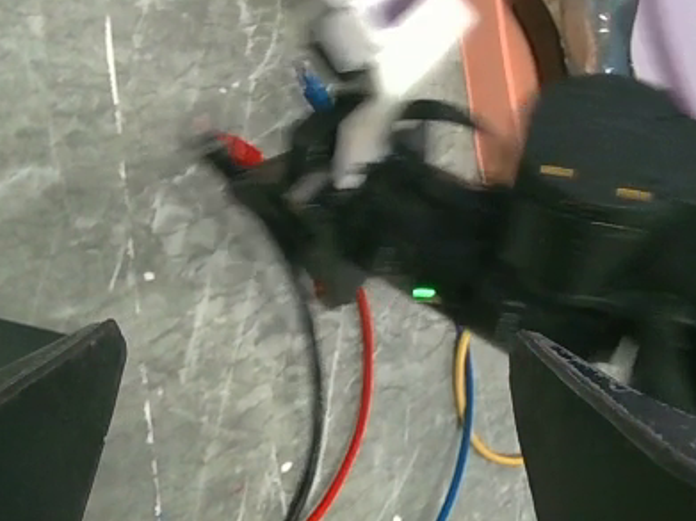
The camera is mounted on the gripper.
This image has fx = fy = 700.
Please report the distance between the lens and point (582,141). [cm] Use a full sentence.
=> From where the picture was taken, point (582,141) is about 20.0 centimetres away.
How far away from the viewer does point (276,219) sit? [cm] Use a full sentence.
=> The estimated depth of point (276,219) from the camera is 35.4 centimetres.
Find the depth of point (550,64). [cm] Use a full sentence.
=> In this image, the depth of point (550,64) is roughly 60.8 centimetres.
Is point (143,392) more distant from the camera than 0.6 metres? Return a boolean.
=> False
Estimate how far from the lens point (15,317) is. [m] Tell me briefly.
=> Point (15,317) is at a depth of 0.318 metres.
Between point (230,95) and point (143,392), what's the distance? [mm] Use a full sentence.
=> Measured point to point, point (230,95) and point (143,392) are 179 millimetres apart.
